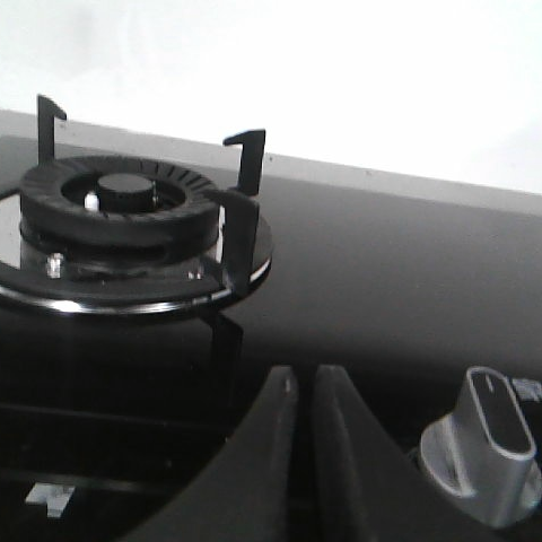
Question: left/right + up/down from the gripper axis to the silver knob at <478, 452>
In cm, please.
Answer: right: 5.4 cm / down: 4.9 cm

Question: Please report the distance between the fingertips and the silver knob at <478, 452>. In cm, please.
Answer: roughly 8.4 cm

